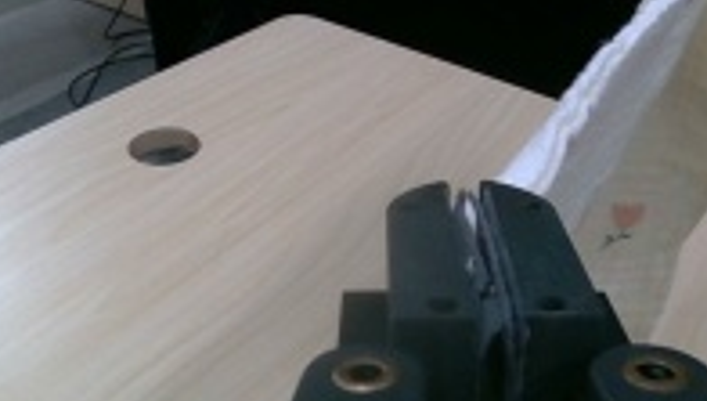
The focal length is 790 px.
[request] What's the depth of the spot at pixel (x=366, y=388) in this frame?
[reply] 7.1 centimeters
[request] Which object has the greater depth, the spot at pixel (x=214, y=373) or the spot at pixel (x=124, y=5)?
[reply] The spot at pixel (x=124, y=5)
[request] I'd like to know which is nearer the camera: the spot at pixel (x=405, y=272) or the spot at pixel (x=676, y=319).
[reply] The spot at pixel (x=405, y=272)
